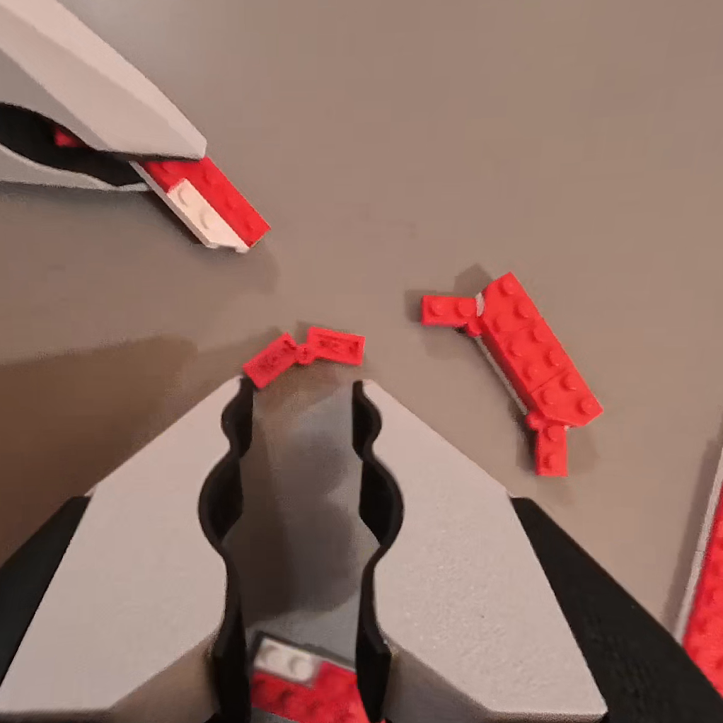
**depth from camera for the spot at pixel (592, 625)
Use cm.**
7.2 cm.

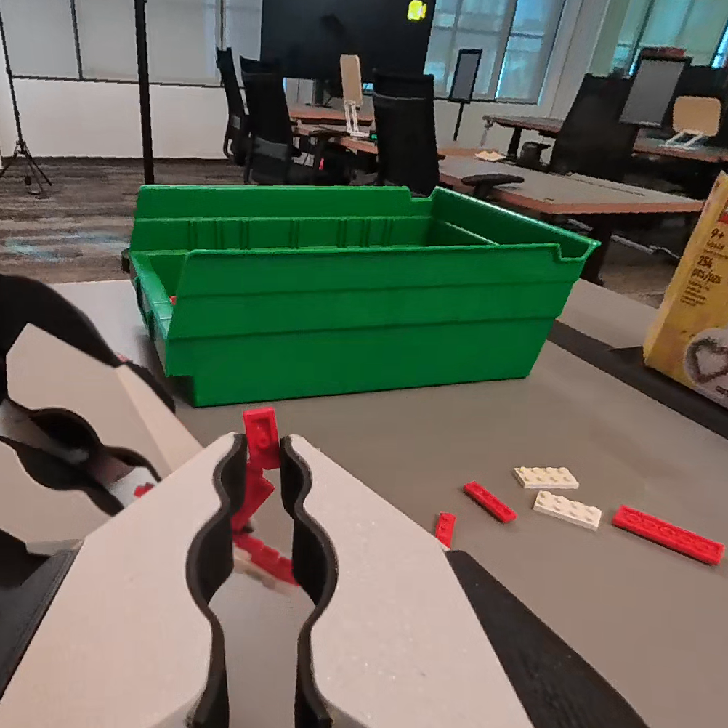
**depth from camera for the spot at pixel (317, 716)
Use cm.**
6.3 cm.

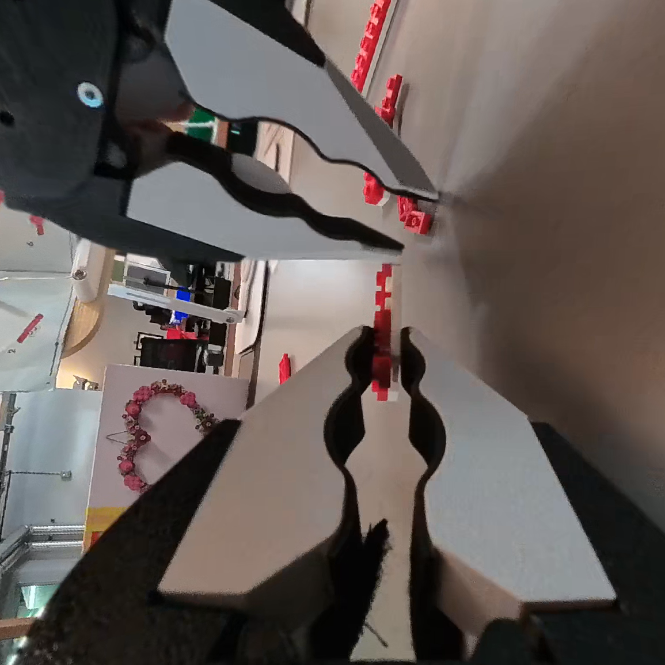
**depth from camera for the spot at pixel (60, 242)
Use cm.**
48.3 cm.

